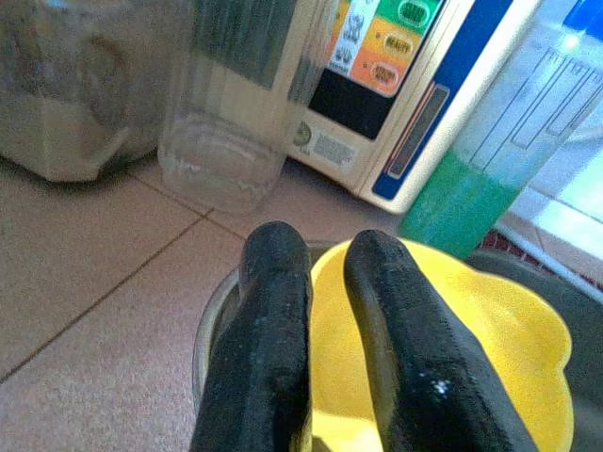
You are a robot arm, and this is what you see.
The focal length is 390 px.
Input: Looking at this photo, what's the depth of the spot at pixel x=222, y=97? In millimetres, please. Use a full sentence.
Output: Relative to the camera, the spot at pixel x=222, y=97 sits at a depth of 250 mm.
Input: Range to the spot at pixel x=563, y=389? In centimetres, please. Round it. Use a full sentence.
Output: In camera coordinates, the spot at pixel x=563, y=389 has a depth of 15 cm.
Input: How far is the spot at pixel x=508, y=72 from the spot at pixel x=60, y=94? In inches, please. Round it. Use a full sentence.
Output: The spot at pixel x=508, y=72 and the spot at pixel x=60, y=94 sit about 10 in from each other.
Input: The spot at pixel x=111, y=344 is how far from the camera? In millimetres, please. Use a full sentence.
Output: The camera sees the spot at pixel x=111, y=344 at a depth of 168 mm.
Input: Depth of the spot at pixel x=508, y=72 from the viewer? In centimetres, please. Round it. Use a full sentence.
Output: The spot at pixel x=508, y=72 is at a depth of 23 cm.
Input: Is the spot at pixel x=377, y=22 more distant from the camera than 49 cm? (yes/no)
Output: No.
